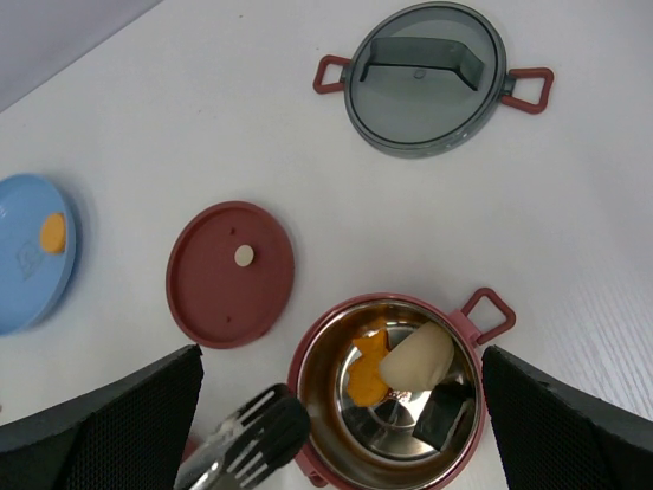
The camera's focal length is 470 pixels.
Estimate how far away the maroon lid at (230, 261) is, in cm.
46.0
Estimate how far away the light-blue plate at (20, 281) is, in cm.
58.0
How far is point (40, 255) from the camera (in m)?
0.554
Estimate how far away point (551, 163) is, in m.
0.369
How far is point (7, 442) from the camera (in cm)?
7.4
